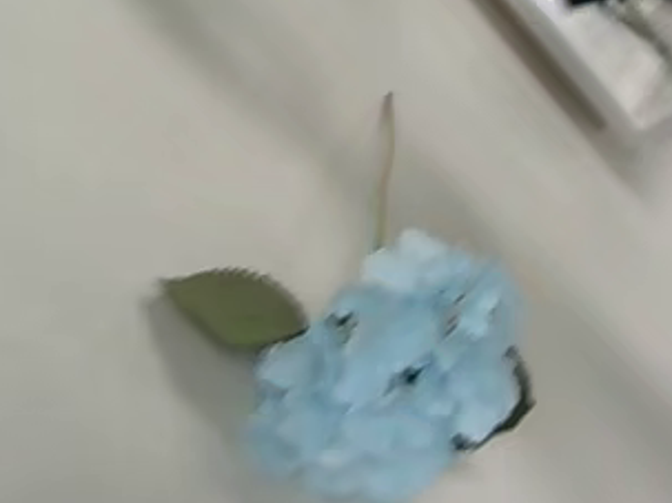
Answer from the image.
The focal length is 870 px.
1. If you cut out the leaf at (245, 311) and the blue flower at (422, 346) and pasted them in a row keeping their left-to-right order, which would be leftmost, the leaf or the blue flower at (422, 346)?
The leaf.
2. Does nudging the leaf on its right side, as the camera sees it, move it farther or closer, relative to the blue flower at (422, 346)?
Farther.
